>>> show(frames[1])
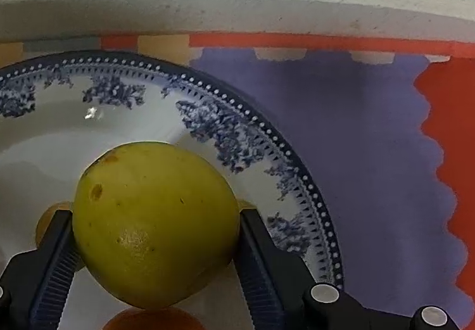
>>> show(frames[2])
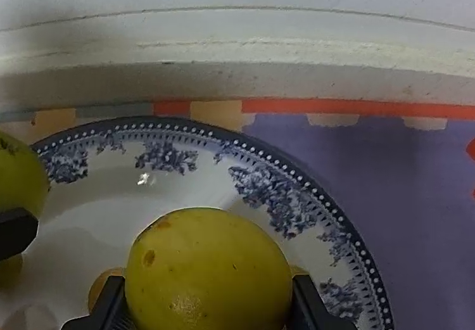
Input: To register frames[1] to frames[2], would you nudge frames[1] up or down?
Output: down
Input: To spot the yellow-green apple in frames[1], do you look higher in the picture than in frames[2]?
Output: yes
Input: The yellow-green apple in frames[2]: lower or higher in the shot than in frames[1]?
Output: lower
